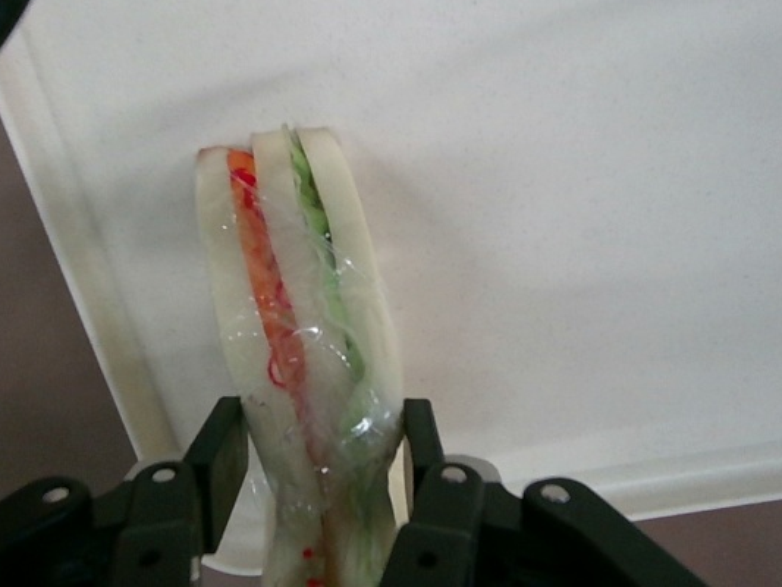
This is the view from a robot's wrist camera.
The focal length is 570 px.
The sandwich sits 3.3 cm from the gripper's fingertips.
